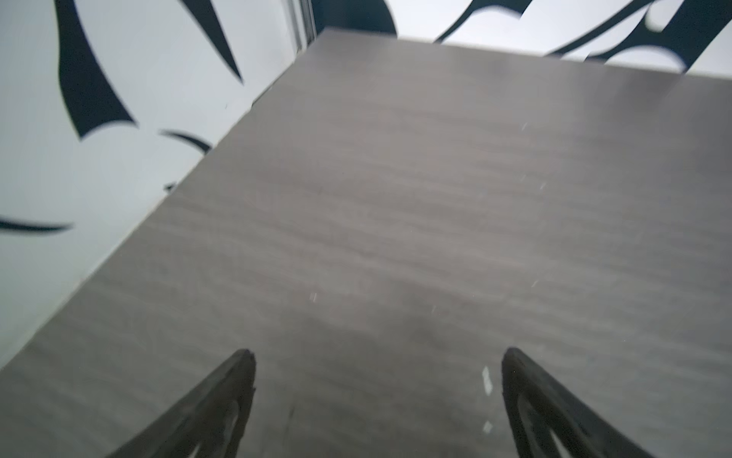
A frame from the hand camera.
camera range to pixel [569, 117] ... 26.1 centimetres
depth of pixel [383, 307] ... 15.2 centimetres
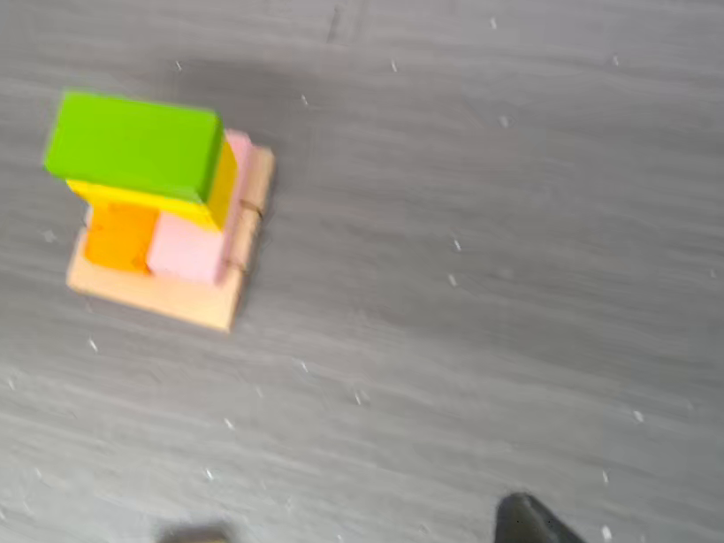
camera range to pixel [146, 284] ... 24.3 centimetres
depth of pixel [382, 363] ... 25.9 centimetres
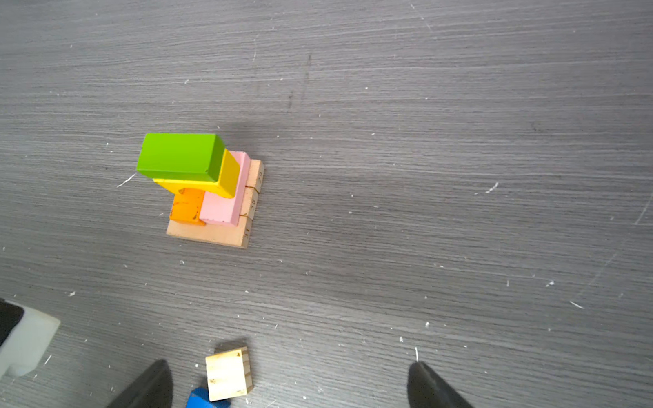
camera range to pixel [219, 52] ... 30.9 centimetres
depth of pixel [60, 32] ... 35.2 centimetres
